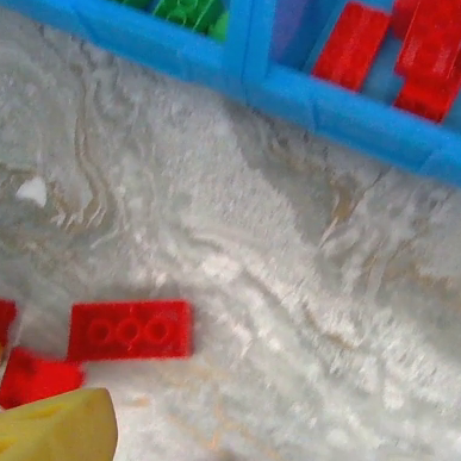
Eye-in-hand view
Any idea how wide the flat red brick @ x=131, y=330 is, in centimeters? 3.1 centimetres
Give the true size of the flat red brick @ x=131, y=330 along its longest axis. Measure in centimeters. 6.7 centimetres
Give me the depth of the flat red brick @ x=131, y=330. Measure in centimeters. 25.6 centimetres
